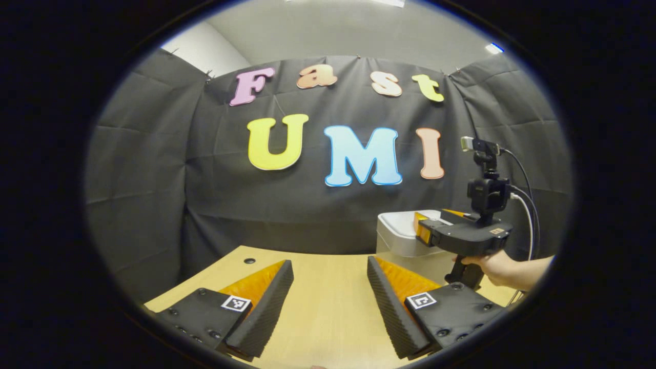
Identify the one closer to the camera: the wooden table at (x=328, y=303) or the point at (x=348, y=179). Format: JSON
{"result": "wooden table at (x=328, y=303)"}
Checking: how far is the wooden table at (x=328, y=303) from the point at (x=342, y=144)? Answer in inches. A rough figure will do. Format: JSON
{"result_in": 33}
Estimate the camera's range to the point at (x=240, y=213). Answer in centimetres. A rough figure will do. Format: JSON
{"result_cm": 91}
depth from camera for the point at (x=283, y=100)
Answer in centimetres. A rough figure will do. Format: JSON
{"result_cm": 88}
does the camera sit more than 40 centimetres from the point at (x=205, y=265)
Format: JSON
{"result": true}
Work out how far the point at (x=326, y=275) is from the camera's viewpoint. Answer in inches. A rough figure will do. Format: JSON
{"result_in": 25}
